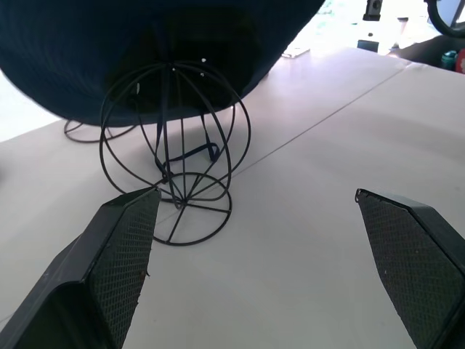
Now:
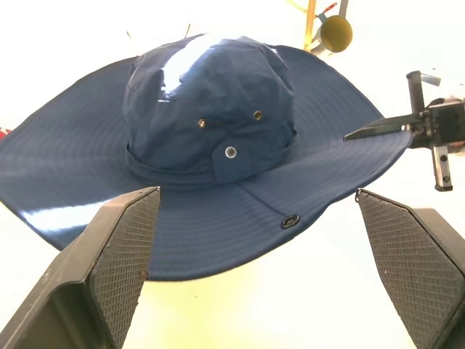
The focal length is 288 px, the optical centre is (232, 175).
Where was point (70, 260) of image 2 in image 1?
on the gripper
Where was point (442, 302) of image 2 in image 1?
on the gripper
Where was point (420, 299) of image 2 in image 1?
on the gripper
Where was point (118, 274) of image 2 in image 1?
on the gripper
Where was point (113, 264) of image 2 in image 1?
on the gripper
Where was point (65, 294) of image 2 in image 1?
on the gripper
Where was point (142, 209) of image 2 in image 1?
on the gripper
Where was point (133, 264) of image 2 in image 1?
on the gripper
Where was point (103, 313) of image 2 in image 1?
on the gripper
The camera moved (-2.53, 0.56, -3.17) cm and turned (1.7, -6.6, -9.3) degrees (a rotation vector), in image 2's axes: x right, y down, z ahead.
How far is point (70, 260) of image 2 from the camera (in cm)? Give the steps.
In image 1: it moves with the camera, so can't triangulate
Depth by eye ≈ 6.0 cm
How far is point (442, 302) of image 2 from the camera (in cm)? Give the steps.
In image 1: it moves with the camera, so can't triangulate
Depth by eye ≈ 6.3 cm
